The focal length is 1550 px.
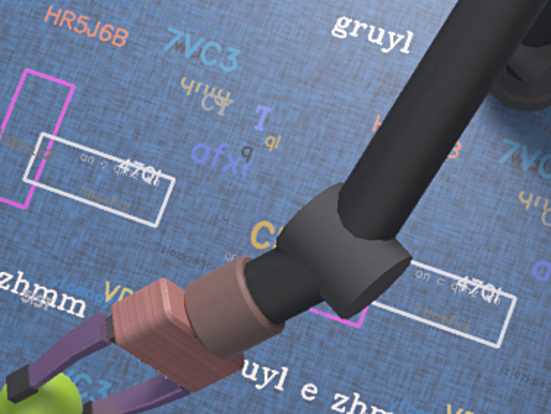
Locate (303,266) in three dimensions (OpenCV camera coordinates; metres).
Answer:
(0.020, 0.043, 1.110)

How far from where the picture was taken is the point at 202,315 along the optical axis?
3.717 ft

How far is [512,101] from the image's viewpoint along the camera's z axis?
145.7 centimetres

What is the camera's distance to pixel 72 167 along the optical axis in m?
1.52

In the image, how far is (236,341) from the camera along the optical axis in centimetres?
113.6

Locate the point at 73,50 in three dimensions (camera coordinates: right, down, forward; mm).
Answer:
(-199, -154, 1548)

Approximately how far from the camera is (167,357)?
115.9 cm

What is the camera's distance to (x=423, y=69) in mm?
1069

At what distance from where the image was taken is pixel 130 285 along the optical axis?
1.49 metres

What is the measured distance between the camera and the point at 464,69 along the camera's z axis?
3.454 feet

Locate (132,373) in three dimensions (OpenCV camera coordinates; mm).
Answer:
(-136, 158, 1471)

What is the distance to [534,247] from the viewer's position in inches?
57.10
